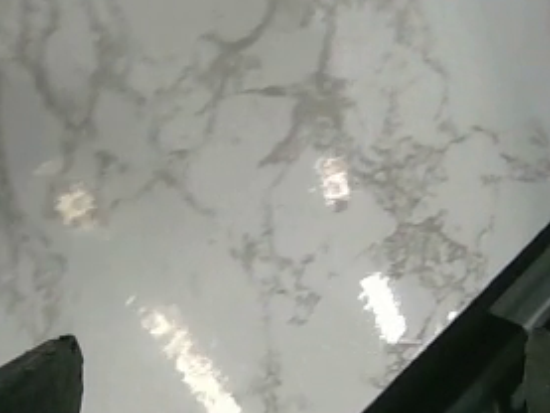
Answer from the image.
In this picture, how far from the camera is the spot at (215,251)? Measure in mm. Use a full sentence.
Seen from the camera, the spot at (215,251) lies at a depth of 212 millimetres.
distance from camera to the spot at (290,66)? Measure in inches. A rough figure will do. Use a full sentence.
The estimated depth of the spot at (290,66) from the camera is 8 inches.
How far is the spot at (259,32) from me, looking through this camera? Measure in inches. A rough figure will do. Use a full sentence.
The range from the camera to the spot at (259,32) is 8 inches.
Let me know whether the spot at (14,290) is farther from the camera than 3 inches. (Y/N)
Y
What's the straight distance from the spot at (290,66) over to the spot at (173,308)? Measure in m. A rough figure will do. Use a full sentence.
A string stretched from the spot at (290,66) to the spot at (173,308) would measure 0.07 metres.
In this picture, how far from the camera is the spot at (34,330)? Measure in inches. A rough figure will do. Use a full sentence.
The spot at (34,330) is at a depth of 7 inches.
